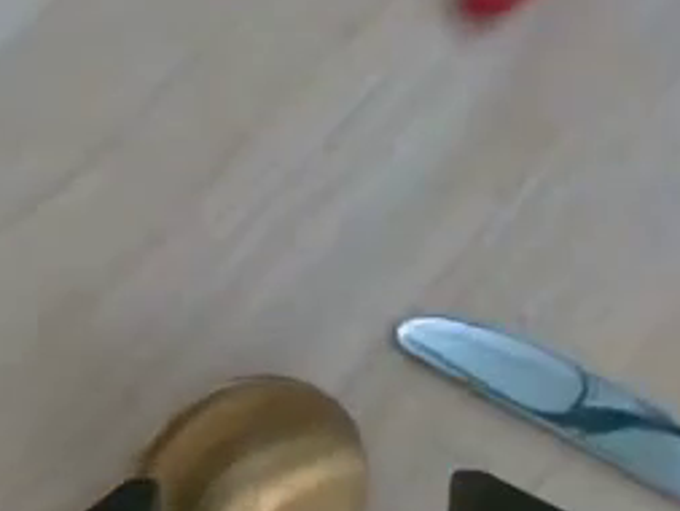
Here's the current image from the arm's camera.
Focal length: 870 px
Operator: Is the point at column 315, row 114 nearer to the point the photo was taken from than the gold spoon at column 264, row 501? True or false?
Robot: false
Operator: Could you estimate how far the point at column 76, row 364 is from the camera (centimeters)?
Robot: 16.0 cm
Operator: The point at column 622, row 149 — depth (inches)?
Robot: 8.0 in
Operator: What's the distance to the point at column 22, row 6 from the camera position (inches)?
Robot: 6.5 in
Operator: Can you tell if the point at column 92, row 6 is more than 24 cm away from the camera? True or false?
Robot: false
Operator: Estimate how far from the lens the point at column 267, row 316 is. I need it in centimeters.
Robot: 17.4 cm
